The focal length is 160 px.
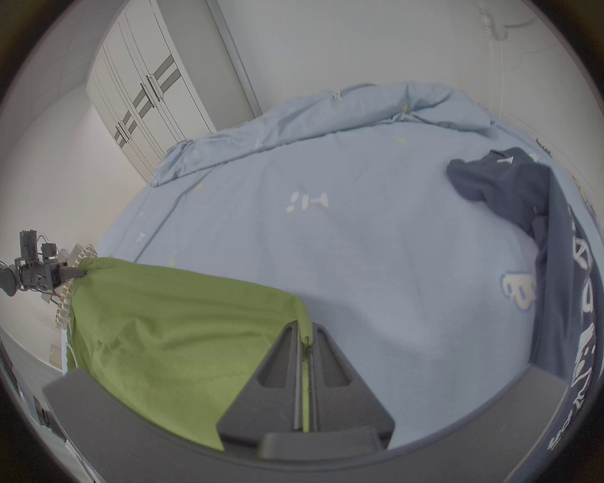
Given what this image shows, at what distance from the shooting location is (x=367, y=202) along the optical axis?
158 millimetres

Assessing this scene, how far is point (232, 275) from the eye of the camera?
0.474 ft

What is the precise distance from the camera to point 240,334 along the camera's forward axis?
106 millimetres

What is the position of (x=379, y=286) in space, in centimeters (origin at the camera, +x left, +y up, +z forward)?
(-5.5, -3.1, 10.4)

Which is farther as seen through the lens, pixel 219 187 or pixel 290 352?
pixel 219 187

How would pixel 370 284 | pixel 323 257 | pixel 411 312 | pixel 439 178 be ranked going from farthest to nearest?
pixel 439 178 > pixel 323 257 > pixel 370 284 > pixel 411 312

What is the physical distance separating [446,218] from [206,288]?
0.738ft

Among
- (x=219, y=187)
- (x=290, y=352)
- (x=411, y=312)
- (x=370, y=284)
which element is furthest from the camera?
(x=219, y=187)

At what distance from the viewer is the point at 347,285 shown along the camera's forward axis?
11.1 cm

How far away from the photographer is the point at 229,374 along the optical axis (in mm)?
88

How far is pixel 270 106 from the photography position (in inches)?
43.13

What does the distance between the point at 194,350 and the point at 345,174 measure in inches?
9.82

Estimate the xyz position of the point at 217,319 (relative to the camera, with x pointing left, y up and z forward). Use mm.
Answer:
(67, -62, 114)

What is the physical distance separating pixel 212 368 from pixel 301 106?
547 millimetres

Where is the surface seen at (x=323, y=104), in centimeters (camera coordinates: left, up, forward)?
(-5.5, 33.4, 32.1)

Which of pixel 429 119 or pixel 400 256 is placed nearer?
pixel 400 256

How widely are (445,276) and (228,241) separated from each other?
206 millimetres

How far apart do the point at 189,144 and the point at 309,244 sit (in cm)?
98.0

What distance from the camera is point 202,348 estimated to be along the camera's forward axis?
0.103 meters

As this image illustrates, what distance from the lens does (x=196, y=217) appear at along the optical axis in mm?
242

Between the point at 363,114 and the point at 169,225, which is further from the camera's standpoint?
the point at 363,114

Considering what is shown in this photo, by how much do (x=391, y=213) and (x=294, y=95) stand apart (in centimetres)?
139.0

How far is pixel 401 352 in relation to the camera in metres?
0.075
